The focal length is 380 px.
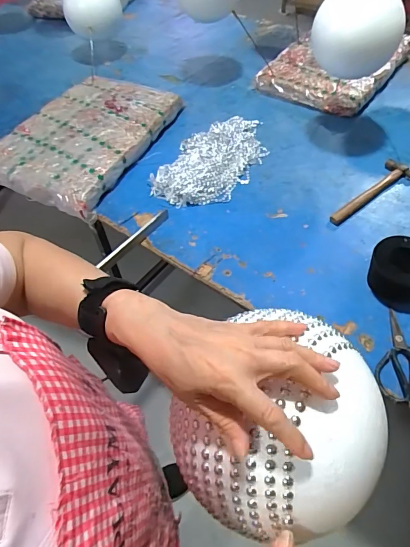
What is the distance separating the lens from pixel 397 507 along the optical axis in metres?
1.16

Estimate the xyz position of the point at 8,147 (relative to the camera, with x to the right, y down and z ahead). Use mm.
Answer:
(-548, -353, 1041)

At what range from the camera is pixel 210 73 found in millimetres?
1367

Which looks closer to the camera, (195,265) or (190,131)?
(195,265)

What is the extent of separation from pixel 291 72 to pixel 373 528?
143.3 cm

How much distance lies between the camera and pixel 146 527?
0.34 metres

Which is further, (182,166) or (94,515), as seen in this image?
(182,166)

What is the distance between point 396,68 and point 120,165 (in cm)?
103.9

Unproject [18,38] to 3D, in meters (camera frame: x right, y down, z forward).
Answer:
(-0.850, -1.070, 1.669)

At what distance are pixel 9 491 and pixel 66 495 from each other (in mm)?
41

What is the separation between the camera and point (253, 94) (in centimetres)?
125.6

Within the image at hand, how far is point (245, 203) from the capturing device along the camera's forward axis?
926 mm

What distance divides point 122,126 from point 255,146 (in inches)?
15.29

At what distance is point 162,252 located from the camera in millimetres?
856

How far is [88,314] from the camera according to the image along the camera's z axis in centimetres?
33.0

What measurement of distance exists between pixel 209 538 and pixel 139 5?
2.35 metres

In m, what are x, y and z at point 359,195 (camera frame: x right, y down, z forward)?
(0.378, -0.193, 0.906)

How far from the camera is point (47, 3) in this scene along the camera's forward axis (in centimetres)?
188.2

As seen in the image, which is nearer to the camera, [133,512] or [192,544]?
[133,512]

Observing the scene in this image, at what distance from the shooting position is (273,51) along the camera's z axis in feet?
4.65

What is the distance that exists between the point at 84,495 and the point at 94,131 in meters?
1.00

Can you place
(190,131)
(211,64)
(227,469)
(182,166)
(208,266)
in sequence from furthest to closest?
(211,64), (190,131), (182,166), (208,266), (227,469)

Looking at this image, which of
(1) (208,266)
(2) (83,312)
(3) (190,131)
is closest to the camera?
(2) (83,312)
